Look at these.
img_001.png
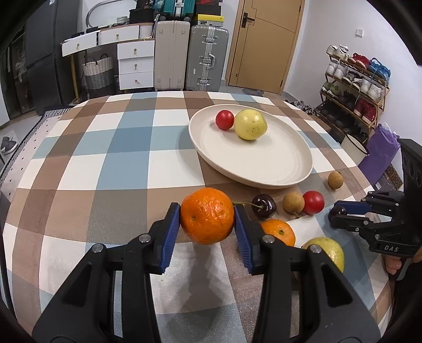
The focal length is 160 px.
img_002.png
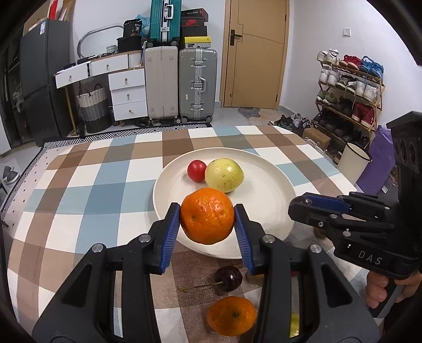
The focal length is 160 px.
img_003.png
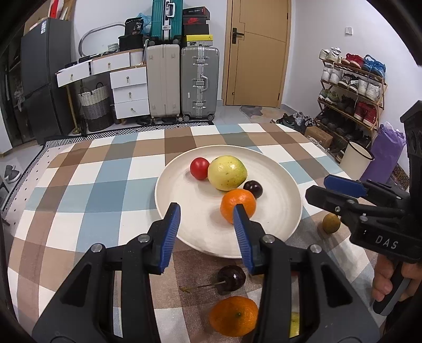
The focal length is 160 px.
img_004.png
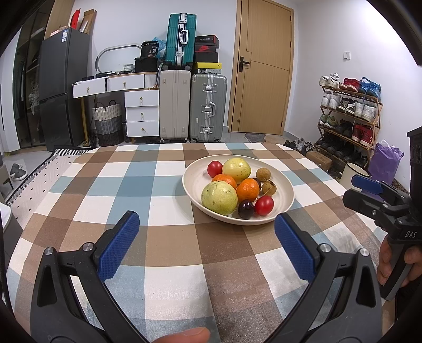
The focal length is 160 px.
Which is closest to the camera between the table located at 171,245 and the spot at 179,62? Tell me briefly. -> Closer: the table located at 171,245
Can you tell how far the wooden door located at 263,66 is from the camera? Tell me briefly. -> Depth: 2.015 m.
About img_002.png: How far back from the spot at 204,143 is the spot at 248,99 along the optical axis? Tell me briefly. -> 1.879 m, approximately.
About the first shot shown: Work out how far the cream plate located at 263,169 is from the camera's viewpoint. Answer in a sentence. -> I'd estimate 0.239 m.
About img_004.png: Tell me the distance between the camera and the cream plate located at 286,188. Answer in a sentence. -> That's 0.307 m.
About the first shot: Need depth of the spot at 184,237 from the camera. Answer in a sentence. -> It's about 0.157 m away.
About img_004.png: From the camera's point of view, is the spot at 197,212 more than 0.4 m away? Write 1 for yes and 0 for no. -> 0
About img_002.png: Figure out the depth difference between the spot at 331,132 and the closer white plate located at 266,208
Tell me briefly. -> 1.066 m.
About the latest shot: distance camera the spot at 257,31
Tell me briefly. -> 1.727 m, roughly.
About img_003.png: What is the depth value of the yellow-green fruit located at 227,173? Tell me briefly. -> 0.234 m from the camera.
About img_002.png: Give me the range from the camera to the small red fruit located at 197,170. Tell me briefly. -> Looks like 0.271 m.
